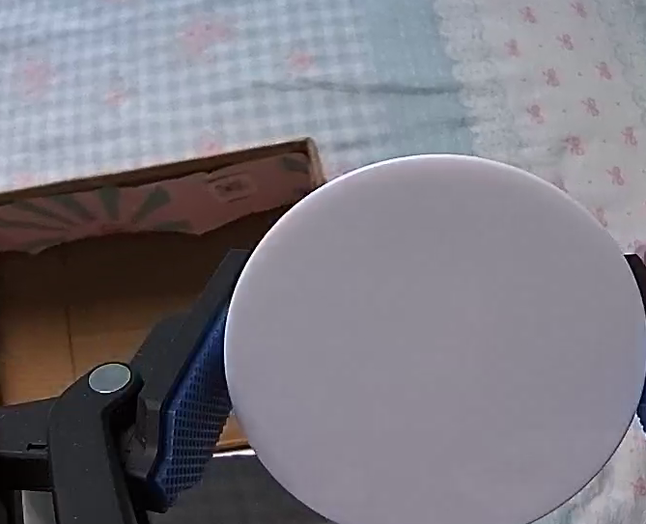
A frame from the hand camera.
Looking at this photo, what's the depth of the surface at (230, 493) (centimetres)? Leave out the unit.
40.8
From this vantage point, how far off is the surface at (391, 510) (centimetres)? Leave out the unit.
9.2
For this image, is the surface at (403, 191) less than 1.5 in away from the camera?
nope
